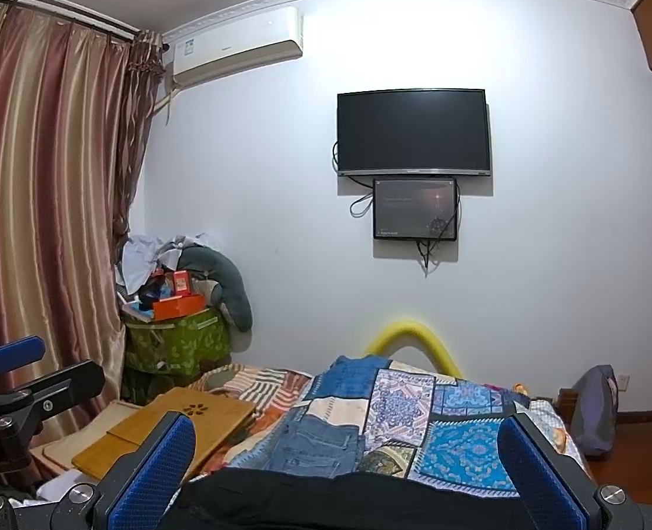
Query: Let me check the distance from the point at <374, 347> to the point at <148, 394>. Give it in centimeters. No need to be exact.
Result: 137 cm
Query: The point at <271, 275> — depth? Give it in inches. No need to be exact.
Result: 79 in
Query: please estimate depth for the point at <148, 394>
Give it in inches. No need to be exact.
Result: 74 in
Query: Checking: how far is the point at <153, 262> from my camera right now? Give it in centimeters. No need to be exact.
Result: 201 cm
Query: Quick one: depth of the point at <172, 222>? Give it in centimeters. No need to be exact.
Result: 218 cm
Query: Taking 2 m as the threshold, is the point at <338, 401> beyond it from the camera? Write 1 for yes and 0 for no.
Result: 0
